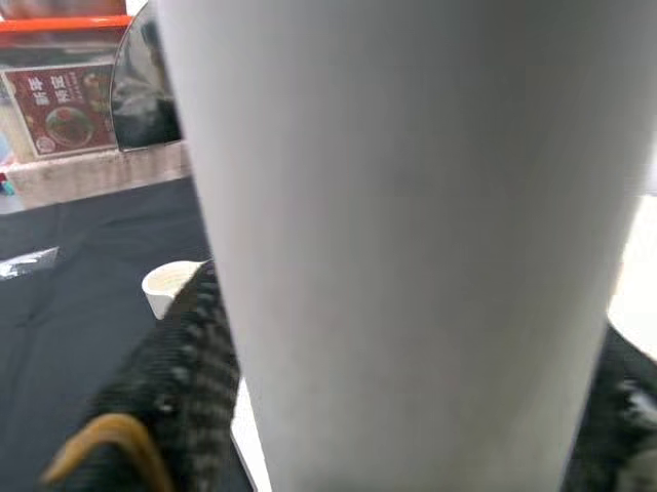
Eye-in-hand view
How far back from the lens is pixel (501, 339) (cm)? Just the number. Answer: 5.6
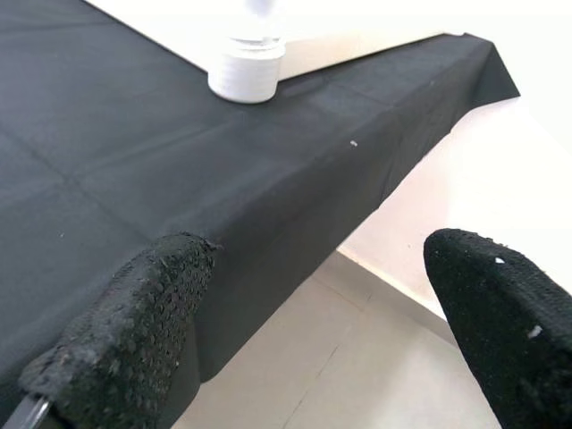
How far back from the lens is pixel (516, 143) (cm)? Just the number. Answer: 65.9
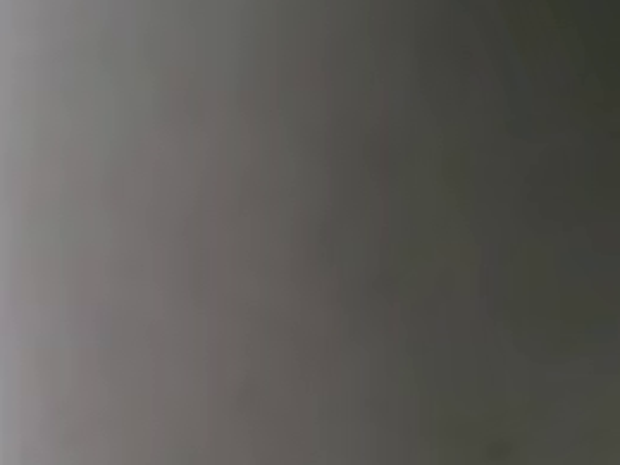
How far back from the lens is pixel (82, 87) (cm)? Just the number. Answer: 4.9
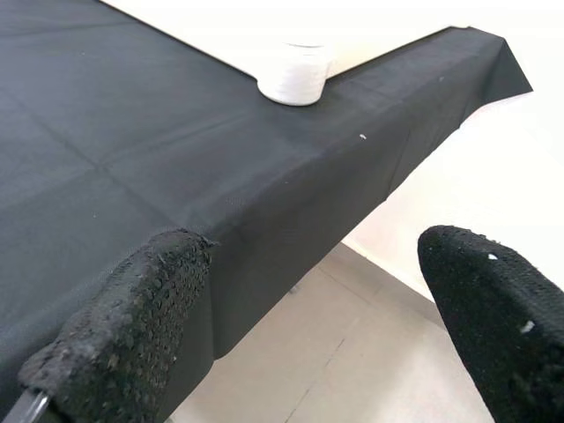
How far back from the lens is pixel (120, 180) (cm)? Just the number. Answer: 18.6
